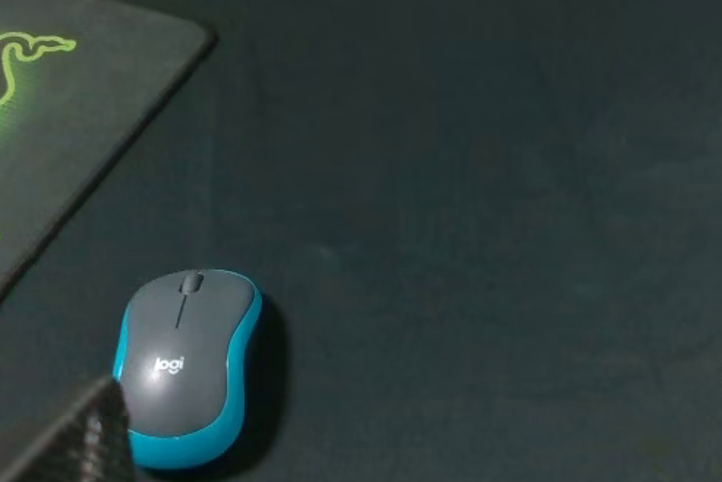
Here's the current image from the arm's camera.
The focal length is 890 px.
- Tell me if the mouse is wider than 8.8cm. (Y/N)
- N.
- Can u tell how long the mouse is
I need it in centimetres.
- I'd guess 8.8cm.
